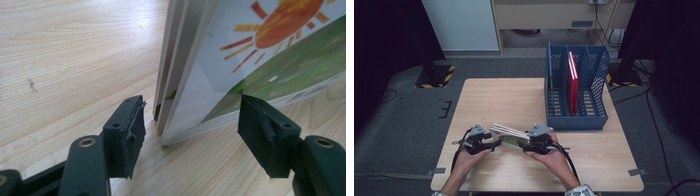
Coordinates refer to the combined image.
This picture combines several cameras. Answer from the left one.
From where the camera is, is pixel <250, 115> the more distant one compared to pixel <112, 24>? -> No
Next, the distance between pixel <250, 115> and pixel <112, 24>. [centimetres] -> 18.3 cm
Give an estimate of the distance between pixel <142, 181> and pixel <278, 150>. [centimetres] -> 8.7 cm
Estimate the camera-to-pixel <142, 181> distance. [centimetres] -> 11.9 cm
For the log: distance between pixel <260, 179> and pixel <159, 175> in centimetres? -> 7.6 cm
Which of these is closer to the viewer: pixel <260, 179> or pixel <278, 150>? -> Pixel <278, 150>
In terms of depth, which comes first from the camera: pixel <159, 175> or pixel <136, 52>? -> Pixel <159, 175>
